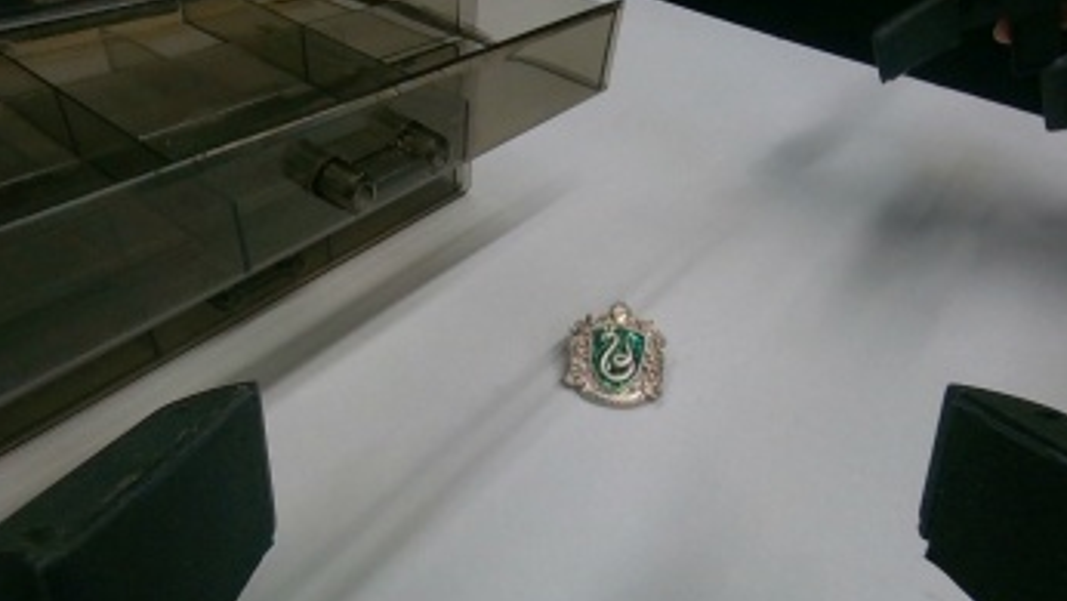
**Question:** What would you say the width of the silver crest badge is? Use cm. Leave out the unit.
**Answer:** 3.3

